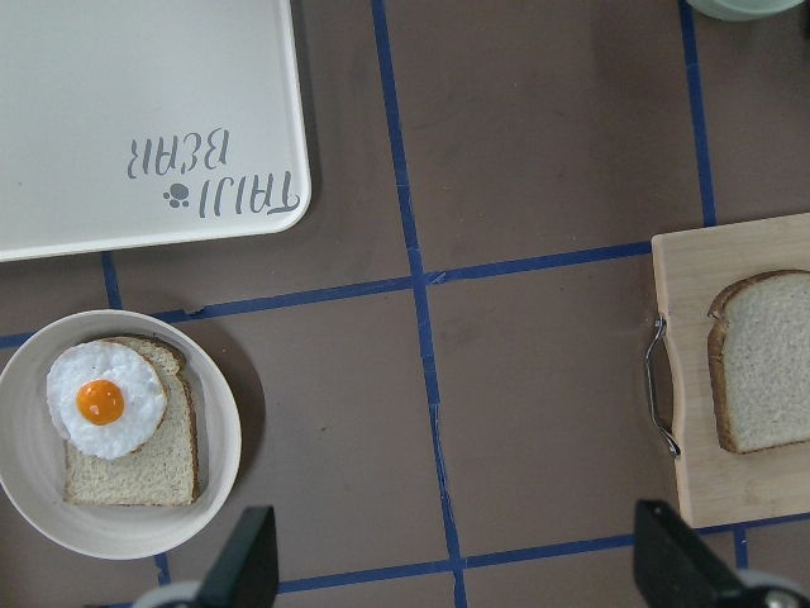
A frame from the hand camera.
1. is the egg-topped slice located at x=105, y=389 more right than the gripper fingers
Nope.
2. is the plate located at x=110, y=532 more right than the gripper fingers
Nope.
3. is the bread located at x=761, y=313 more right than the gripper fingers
Yep.
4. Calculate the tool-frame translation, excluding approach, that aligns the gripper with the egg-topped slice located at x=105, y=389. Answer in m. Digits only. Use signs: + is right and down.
[-0.243, +0.034]
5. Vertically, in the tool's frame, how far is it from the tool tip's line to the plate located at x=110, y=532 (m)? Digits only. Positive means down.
+0.156
